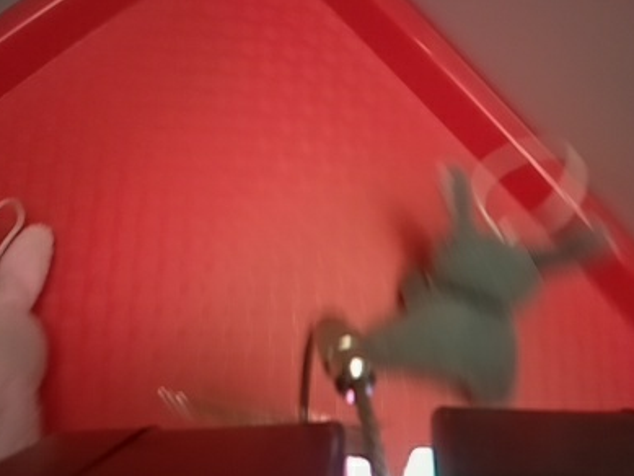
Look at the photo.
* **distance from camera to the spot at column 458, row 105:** 0.221 metres
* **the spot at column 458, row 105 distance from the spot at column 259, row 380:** 0.137 metres
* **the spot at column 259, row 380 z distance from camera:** 0.202 metres
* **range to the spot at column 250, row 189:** 0.215 metres
